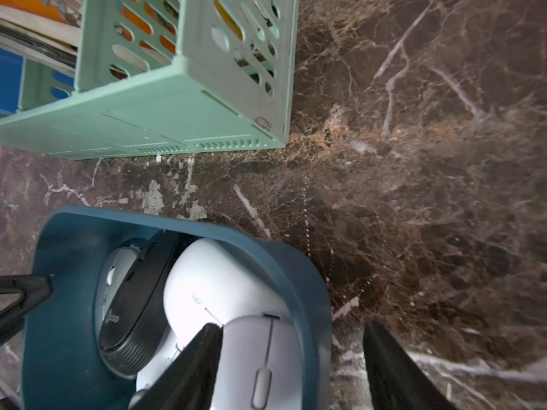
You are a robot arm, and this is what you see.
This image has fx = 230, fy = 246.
The spot at pixel [204, 81] sits 3.8 inches from the camera.
The spot at pixel [395, 16] and the spot at pixel [407, 358] differ in depth, and the closer of them is the spot at pixel [407, 358].
From where the picture was taken, the spot at pixel [471, 347] is about 4.2 inches away.
As far as I can tell, the spot at pixel [186, 209] is 8.3 inches from the camera.
The distance from the camera to the spot at pixel [463, 387] is 4.2 inches.
Seen from the camera, the spot at pixel [235, 343] lies at a depth of 4.1 inches.
The distance separating the spot at pixel [186, 209] and the spot at pixel [235, 343] is roughly 5.3 inches.
